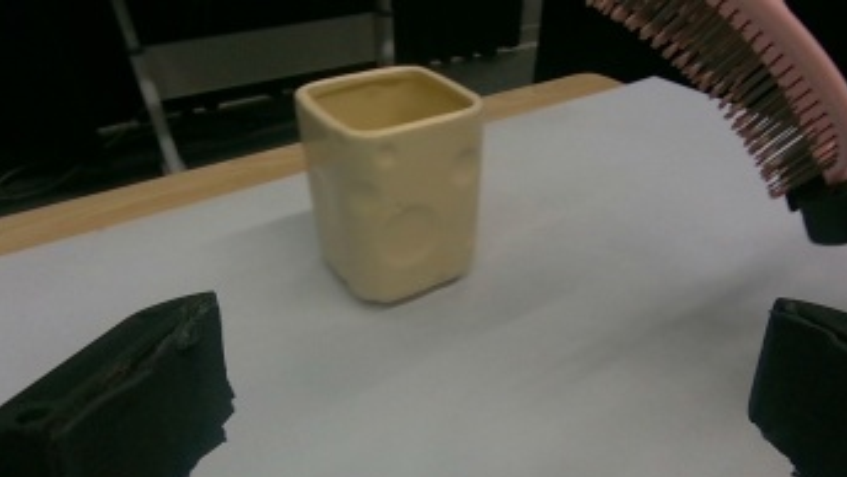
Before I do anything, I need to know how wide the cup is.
96 mm.
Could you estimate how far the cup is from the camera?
260 mm.
